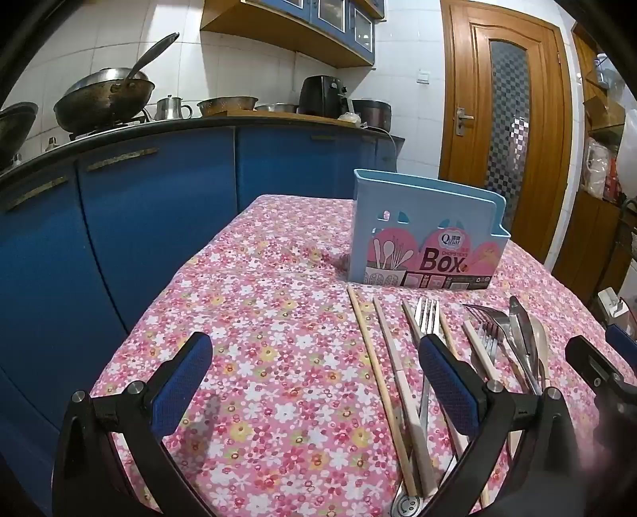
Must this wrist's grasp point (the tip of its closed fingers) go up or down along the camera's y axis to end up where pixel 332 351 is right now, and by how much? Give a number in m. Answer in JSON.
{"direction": "down", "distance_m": 0.028}

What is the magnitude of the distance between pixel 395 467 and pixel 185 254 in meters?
0.570

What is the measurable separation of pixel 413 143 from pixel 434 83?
1.518 ft

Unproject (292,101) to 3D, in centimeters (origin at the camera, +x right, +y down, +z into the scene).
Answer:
(-15.0, -97.9, 121.8)

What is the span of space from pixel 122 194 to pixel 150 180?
66mm

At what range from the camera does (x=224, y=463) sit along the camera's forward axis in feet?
0.302

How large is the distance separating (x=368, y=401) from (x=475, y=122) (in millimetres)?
1594

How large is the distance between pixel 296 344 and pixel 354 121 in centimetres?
99.4

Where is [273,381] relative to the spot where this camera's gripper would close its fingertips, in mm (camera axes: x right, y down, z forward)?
(-29, 41, 16)

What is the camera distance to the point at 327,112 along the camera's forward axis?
3.400 feet

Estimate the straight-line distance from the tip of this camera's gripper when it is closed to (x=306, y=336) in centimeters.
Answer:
5.8

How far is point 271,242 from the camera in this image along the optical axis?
321 millimetres

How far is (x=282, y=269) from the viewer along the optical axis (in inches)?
10.81

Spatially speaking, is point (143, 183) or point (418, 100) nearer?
point (143, 183)

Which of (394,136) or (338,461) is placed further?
(394,136)

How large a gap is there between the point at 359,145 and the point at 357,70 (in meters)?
0.892

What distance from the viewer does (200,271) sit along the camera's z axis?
0.258m

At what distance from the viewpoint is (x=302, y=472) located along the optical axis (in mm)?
90

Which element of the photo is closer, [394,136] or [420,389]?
[420,389]

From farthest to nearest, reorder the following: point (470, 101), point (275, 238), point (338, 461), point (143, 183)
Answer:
point (470, 101)
point (143, 183)
point (275, 238)
point (338, 461)

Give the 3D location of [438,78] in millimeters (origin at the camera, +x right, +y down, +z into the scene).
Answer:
(761, -1176, 1055)

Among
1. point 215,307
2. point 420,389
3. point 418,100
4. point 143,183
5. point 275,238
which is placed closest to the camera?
point 420,389

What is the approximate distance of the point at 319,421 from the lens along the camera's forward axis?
4.72 inches

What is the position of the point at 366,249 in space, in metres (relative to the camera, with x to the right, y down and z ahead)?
(0.049, -0.017, 0.243)

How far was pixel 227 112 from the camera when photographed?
452 mm

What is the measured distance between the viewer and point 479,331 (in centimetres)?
18.1

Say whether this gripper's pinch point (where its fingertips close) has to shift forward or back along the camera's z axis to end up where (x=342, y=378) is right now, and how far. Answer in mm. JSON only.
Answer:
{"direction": "forward", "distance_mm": 19}
